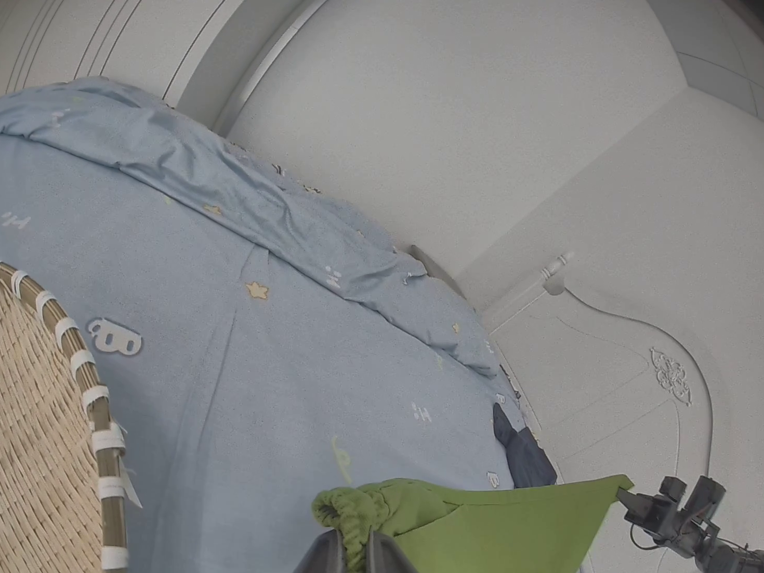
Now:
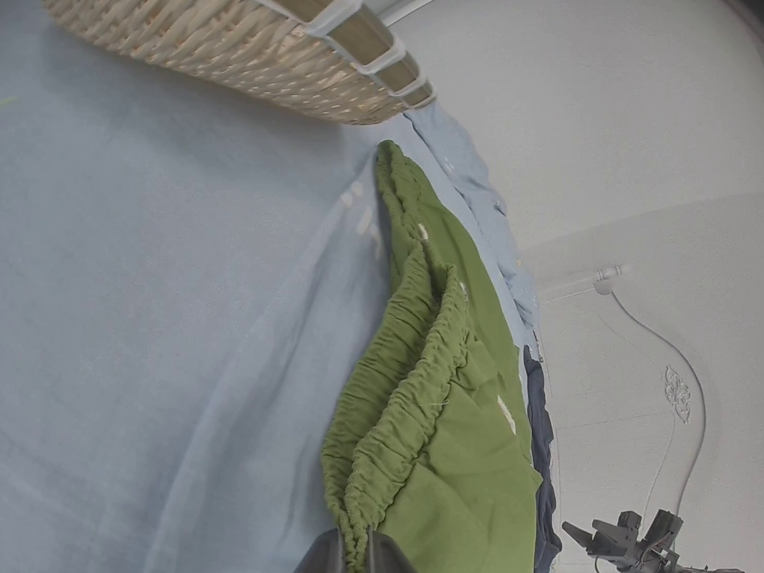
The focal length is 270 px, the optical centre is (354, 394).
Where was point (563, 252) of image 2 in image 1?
[501, 260]
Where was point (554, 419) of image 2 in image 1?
[552, 454]
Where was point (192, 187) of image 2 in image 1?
out of view
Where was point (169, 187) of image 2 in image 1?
out of view
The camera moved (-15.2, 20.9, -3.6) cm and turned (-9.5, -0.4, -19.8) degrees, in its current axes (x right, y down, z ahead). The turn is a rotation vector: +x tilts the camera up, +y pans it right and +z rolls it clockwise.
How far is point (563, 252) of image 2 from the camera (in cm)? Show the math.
In image 1: (501, 260)
Lens distortion: too large to triangulate
Depth by eye ≈ 127.8 cm
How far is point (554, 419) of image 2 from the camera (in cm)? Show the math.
In image 1: (552, 454)
Lens distortion: too large to triangulate
Depth by eye ≈ 91.8 cm
